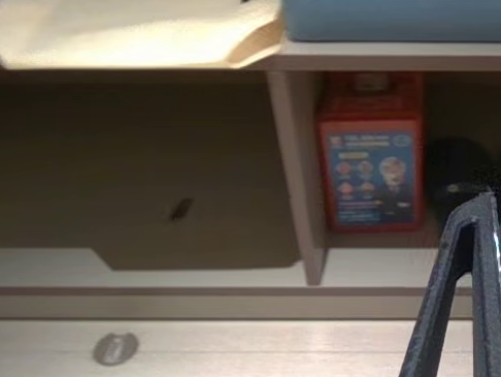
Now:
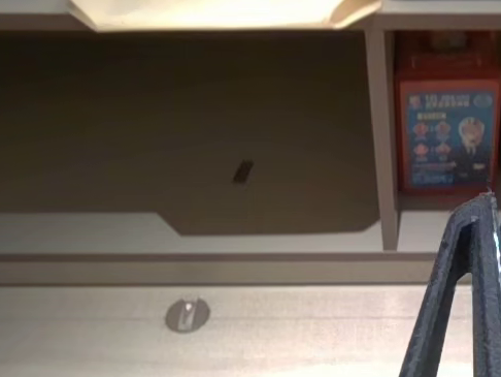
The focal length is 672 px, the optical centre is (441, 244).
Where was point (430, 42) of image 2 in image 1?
[354, 86]
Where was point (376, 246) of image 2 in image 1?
[301, 281]
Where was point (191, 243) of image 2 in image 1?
[122, 277]
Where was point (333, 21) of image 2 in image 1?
[231, 61]
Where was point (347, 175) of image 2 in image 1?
[280, 213]
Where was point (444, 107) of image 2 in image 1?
[365, 147]
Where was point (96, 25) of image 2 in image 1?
[7, 63]
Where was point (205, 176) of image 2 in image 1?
[142, 213]
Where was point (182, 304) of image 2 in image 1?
[111, 337]
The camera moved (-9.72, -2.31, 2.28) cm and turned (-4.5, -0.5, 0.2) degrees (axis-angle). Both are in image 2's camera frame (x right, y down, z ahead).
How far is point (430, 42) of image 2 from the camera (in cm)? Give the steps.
Match in image 1: (354, 86)
Lens distortion: small
With the camera's turn undone = (354, 86) rotated by (4.5, 0.5, -0.2) degrees = (357, 30)
Parallax in x = 357 − 430 = -73 px
Pixels from centre = 357 − 441 = -84 px
Depth = (focal length × move right − pixels from centre × move ahead) ÷ parallax = (672 × (-9.72) − (-84) × 2.28) ÷ (-73) = (-6531.84 − (-191.52)) ÷ (-73) = -6340.32 ÷ (-73) = 86.9 cm
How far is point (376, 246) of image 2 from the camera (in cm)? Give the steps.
Match in image 1: (301, 281)
Lens distortion: small
With the camera's turn undone = (301, 281) rotated by (4.5, 0.5, -0.2) degrees = (307, 229)
Parallax in x = 307 − 376 = -69 px
Pixels from centre = 307 − 441 = -134 px
Depth = (focal length × move right − pixels from centre × move ahead) ÷ parallax = (672 × (-9.72) − (-134) × 2.28) ÷ (-69) = (-6531.84 − (-305.52)) ÷ (-69) = -6226.32 ÷ (-69) = 90.2 cm
